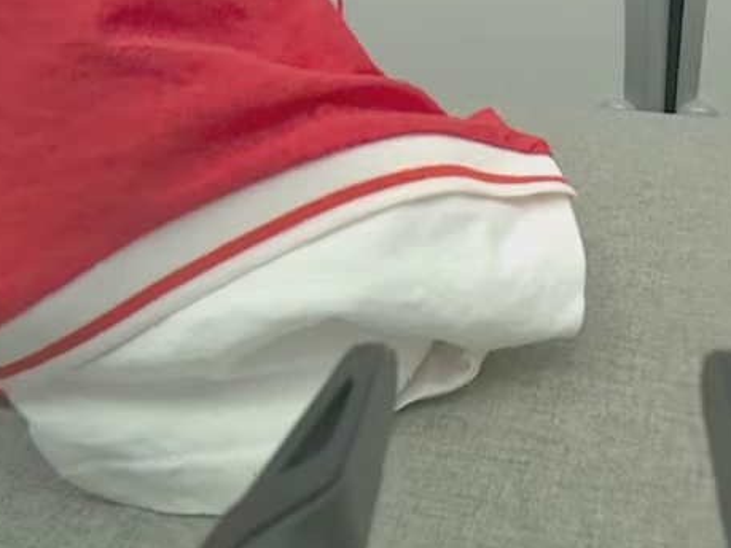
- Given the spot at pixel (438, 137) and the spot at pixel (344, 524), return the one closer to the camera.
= spot at pixel (344, 524)
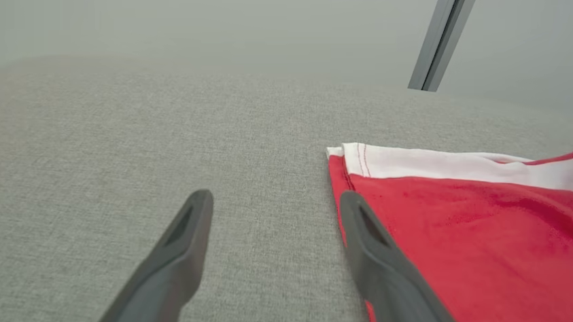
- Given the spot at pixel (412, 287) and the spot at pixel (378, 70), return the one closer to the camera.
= spot at pixel (412, 287)
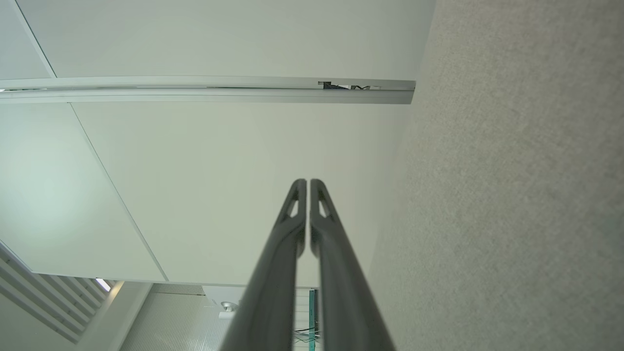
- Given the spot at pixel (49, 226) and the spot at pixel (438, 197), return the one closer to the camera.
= spot at pixel (438, 197)
